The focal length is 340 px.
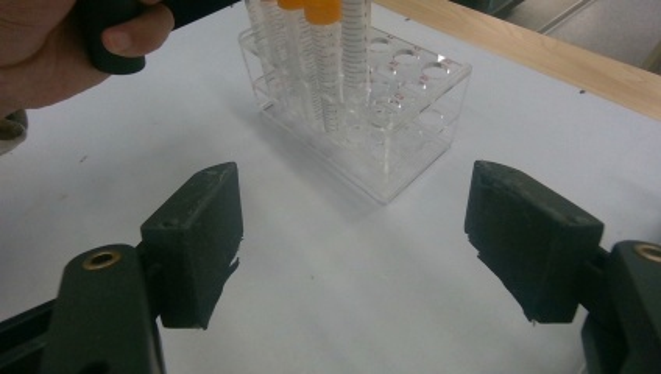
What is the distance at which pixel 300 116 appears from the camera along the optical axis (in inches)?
10.72

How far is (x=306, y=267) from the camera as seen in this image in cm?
21.8

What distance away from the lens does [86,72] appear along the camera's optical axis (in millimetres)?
167

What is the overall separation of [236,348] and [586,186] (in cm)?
25.6

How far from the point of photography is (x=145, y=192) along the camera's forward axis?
0.265m

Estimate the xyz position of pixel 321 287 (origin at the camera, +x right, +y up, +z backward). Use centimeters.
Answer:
(-0.5, -6.2, -20.9)

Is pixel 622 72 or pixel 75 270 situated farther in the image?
pixel 622 72

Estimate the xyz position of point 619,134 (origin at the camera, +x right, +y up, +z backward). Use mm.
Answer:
(227, 41, -263)

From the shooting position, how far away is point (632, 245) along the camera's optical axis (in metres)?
0.068

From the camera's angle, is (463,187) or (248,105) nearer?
(463,187)

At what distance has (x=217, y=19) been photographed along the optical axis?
1.421 feet

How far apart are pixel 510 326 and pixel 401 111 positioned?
135mm

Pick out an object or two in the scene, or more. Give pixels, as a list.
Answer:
- clear rack (365, 117)

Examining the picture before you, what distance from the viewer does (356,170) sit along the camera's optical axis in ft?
0.862

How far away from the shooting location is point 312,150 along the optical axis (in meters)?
0.280

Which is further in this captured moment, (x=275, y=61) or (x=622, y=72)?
(x=622, y=72)

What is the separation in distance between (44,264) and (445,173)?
291 mm

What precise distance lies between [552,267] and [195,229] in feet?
0.255
